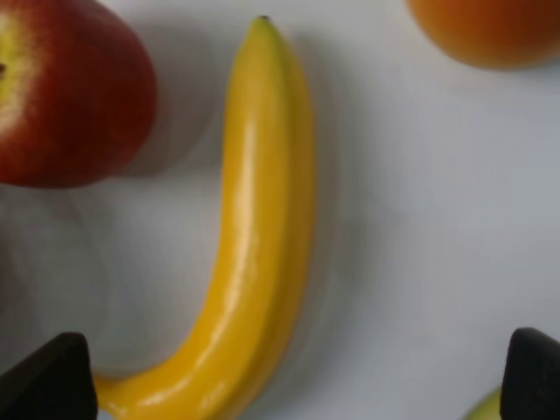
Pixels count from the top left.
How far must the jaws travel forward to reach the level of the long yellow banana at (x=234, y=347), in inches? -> 2.5 in
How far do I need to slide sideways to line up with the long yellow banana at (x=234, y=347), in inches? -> 0.8 in left
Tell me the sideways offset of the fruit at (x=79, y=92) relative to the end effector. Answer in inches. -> 2.8 in left
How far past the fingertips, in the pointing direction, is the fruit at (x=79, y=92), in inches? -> 3.1 in
